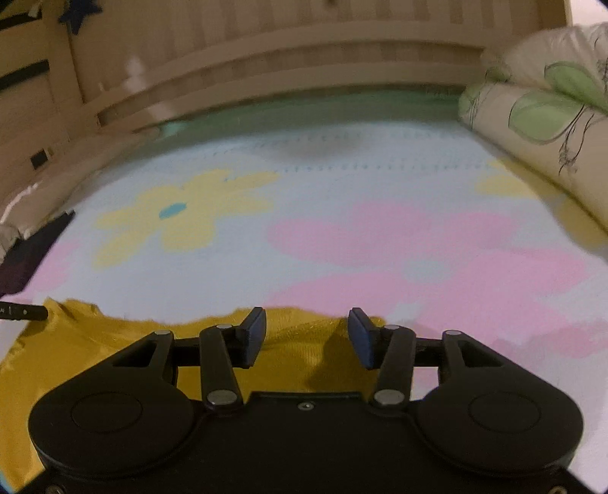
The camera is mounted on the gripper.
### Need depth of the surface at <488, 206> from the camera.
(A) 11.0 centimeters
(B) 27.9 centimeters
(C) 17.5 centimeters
(B)

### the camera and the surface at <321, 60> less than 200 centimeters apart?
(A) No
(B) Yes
(B)

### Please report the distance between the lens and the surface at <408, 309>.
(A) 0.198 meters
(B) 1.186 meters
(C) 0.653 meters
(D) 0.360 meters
(A)

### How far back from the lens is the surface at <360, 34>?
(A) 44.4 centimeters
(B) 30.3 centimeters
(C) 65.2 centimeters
(C)

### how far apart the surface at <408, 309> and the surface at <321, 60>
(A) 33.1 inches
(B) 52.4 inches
(A)

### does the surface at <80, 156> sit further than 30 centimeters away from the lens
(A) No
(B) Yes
(B)

